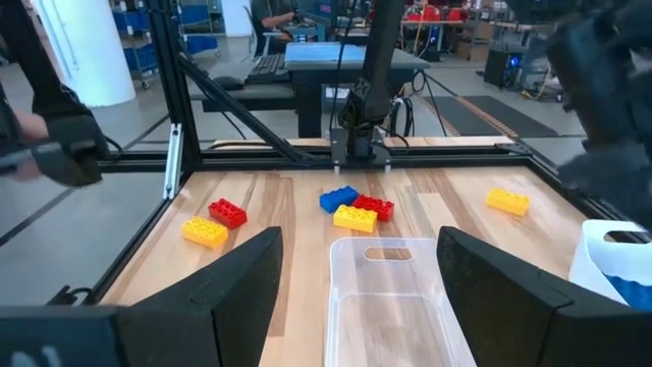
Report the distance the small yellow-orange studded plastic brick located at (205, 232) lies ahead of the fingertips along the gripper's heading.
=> Close to 33.9 centimetres.
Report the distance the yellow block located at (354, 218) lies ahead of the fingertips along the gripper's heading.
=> Close to 37.4 centimetres.
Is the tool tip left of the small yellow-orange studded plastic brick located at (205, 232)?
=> No
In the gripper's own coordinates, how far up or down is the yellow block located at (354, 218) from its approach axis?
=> It's 18.0 centimetres down in the gripper's frame.
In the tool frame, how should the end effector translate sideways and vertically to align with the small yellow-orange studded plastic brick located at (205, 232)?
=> You'd move 20.0 centimetres left and 18.7 centimetres down.
